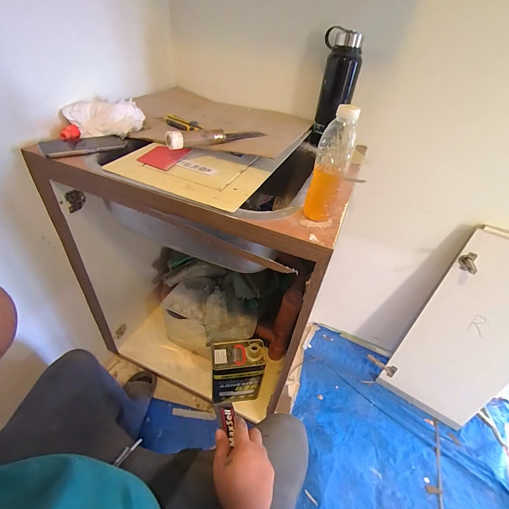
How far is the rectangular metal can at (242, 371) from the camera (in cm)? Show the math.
Edge pixels: (239, 340), (239, 401)
Real span ≈ 20.1 cm
Apparent span = 401 - 340 = 61 px
Focal length ≈ 280 px
Distance from the camera = focal length * real span / apparent span = 280 * 20.1 / 61 = 92.3 cm
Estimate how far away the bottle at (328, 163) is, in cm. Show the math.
Edge pixels: (350, 104), (314, 221)
Real span ≈ 19.9 cm
Apparent span = sqrt((350 - 314)^2 + (221 - 104)^2) = 122 px
Distance from the camera = focal length * real span / apparent span = 280 * 19.9 / 122 = 45.7 cm
